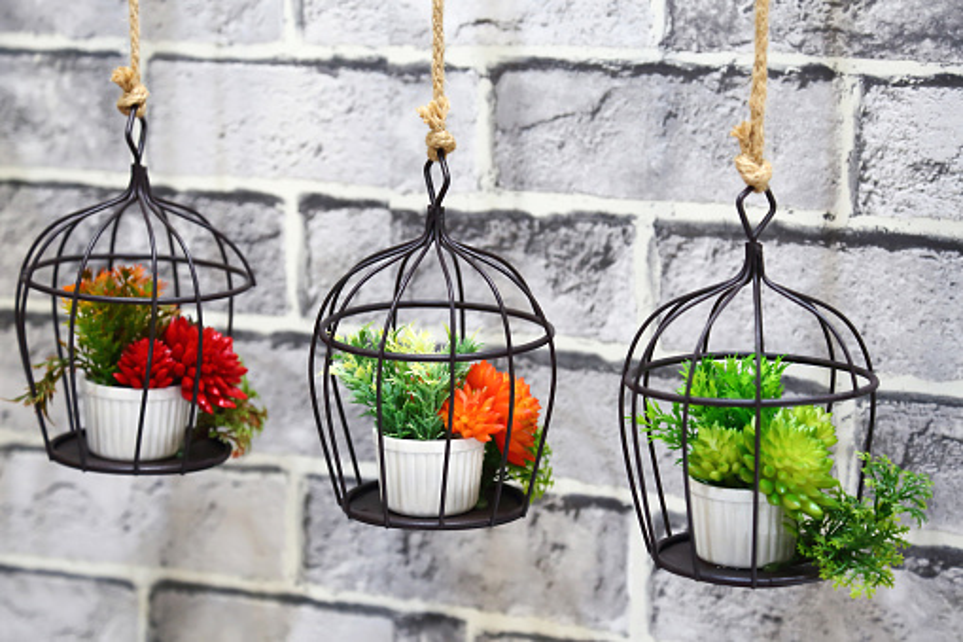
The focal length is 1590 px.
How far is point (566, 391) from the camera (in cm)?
110.9
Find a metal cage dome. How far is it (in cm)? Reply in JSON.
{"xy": [668, 385], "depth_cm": 108.7}
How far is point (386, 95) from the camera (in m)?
1.117
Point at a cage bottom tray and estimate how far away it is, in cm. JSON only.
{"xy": [144, 468], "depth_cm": 100.5}
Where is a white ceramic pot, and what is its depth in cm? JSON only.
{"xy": [428, 472], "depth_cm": 93.6}
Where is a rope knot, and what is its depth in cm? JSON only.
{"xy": [752, 160], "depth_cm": 88.8}
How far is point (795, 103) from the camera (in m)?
1.043
